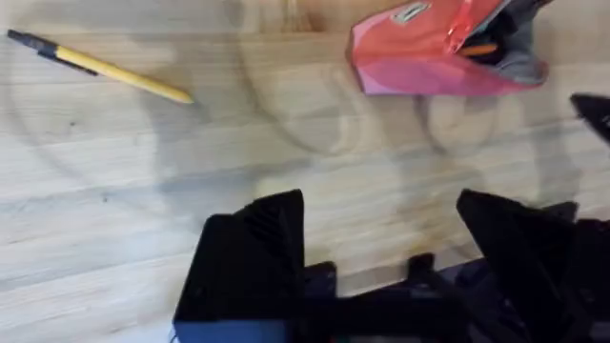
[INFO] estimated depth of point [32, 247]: 33.1 centimeters
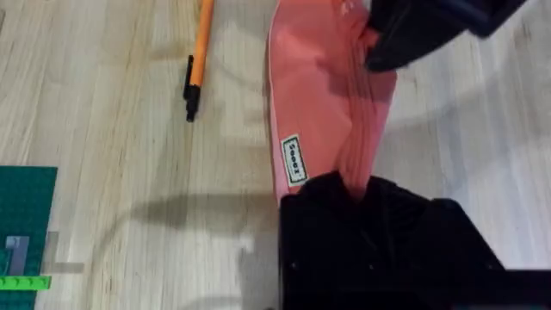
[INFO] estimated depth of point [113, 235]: 25.6 centimeters
